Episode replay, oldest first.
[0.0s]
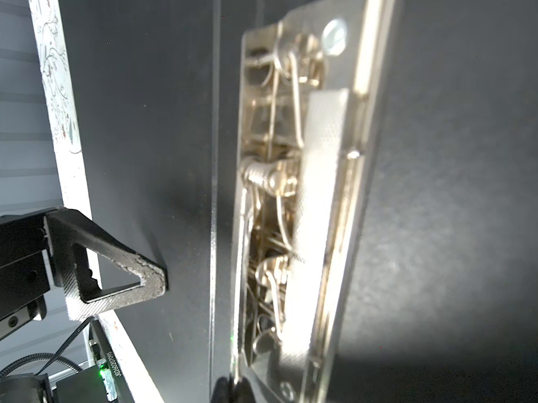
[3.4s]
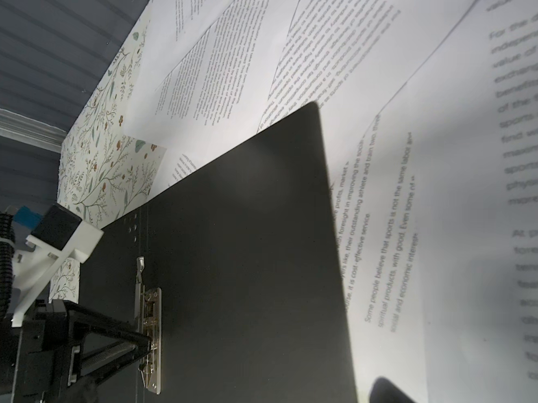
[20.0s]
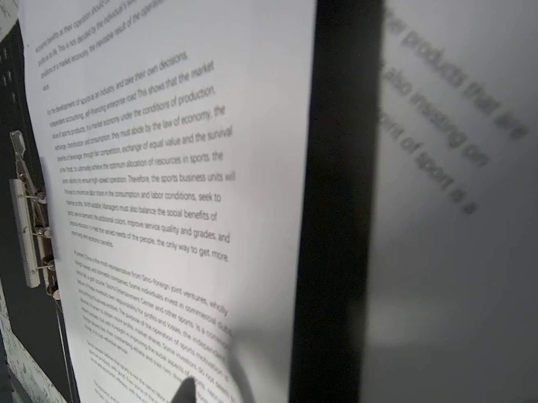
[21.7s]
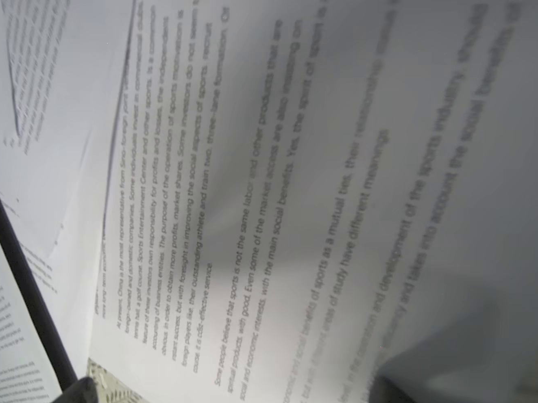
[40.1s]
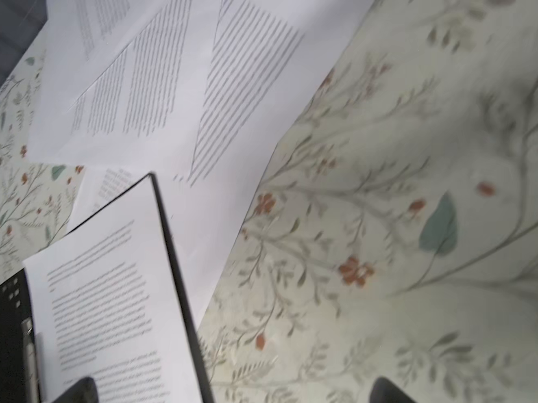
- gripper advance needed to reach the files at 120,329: 13.7 cm
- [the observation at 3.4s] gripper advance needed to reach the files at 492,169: 5.7 cm
